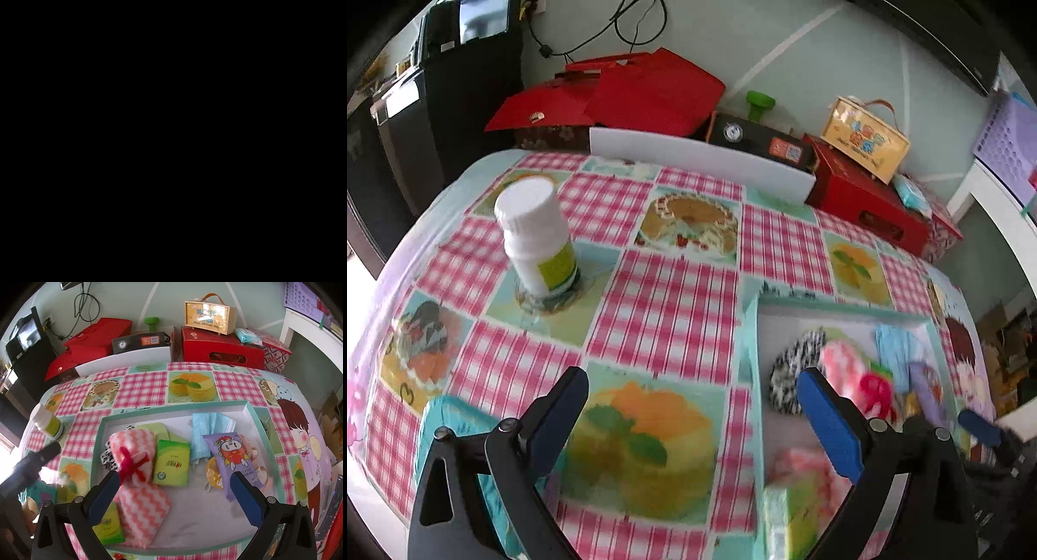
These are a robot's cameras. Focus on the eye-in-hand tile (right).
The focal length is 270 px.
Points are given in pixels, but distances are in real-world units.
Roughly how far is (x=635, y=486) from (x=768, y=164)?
0.452m

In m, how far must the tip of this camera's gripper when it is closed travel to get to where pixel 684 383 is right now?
0.078

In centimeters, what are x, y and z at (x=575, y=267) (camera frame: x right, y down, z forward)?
(-10.6, -2.6, 22.6)

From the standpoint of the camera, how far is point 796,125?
21.70 inches

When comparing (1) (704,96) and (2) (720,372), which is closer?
(2) (720,372)

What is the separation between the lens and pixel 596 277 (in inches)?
9.68

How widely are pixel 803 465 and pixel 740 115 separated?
2.373 ft

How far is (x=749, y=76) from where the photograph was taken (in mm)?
473

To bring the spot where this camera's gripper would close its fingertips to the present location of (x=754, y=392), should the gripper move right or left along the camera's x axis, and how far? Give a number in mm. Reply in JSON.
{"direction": "right", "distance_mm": 48}

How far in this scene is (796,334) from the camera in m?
0.240

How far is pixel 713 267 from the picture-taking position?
0.273 metres

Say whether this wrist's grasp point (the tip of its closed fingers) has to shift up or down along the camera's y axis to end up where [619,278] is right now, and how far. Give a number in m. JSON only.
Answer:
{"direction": "up", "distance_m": 0.052}

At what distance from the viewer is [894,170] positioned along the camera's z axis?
406 millimetres

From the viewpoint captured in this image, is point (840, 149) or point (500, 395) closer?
point (500, 395)

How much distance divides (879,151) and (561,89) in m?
0.717

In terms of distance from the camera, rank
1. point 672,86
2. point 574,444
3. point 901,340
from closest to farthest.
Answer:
point 574,444 → point 901,340 → point 672,86

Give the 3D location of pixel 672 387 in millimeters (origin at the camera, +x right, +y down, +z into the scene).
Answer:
(-14, 71, 198)

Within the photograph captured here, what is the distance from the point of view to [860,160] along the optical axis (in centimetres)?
45.8

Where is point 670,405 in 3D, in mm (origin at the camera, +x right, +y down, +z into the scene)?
(-16, 83, 189)

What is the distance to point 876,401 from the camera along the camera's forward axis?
0.456 ft

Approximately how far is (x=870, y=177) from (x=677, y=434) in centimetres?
64.1

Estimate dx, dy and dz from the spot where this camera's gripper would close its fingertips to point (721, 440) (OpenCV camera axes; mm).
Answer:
(23, 74, 48)

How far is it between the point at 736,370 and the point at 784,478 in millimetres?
98

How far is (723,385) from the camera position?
0.204 m

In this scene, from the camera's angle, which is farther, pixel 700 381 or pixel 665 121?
pixel 665 121

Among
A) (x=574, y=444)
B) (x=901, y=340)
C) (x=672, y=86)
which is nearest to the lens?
(x=574, y=444)

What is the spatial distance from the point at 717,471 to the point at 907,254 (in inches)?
20.06
